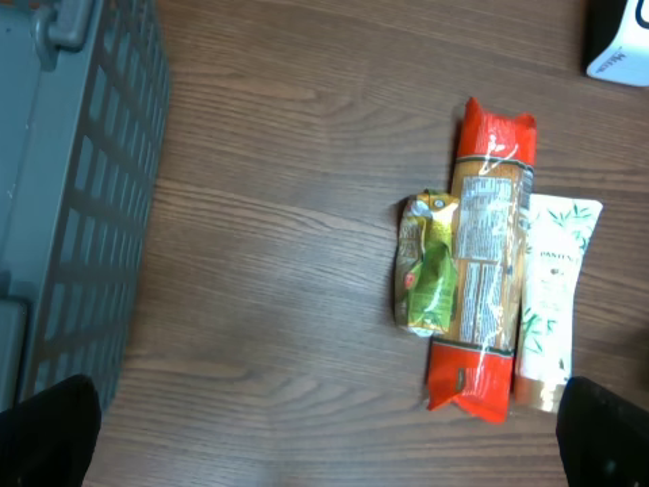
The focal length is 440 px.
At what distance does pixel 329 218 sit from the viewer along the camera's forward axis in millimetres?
442

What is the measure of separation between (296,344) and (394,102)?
268 mm

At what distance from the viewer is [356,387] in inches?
16.91

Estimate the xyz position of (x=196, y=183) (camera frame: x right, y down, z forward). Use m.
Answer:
(-0.126, -0.059, 0.431)

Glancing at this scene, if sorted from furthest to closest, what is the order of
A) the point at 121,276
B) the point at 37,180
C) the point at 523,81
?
the point at 523,81 → the point at 121,276 → the point at 37,180

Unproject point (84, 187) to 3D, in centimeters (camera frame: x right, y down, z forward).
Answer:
(-11.5, -2.7, 20.9)

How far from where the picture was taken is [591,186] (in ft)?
1.560

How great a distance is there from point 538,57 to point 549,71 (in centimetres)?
1.9

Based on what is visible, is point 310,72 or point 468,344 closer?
point 468,344

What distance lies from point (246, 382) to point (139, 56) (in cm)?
29.3

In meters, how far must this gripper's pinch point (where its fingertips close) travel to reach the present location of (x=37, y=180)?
0.145

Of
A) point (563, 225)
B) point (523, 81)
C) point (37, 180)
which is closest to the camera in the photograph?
point (37, 180)

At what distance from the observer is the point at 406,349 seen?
0.438 meters

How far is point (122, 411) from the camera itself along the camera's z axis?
0.406 metres

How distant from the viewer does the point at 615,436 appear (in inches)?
2.87

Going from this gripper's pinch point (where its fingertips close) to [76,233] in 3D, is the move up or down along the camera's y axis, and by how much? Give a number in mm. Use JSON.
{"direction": "up", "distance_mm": 39}

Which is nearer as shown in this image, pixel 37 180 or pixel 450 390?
pixel 37 180

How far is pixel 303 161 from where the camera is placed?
1.458 ft

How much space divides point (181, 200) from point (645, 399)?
1.711ft

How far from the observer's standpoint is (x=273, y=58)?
45.2cm

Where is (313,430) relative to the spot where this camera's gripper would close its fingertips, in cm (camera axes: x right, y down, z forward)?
(-1.0, 14.7, 32.6)

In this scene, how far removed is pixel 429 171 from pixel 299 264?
0.166 meters

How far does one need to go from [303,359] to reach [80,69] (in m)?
0.321

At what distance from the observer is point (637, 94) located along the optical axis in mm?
493

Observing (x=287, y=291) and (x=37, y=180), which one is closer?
(x=37, y=180)

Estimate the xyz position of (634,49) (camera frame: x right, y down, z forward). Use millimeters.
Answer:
(311, -194, 437)

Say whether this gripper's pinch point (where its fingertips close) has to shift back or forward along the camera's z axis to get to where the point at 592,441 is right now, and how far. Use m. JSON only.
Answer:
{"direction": "back", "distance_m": 0.018}
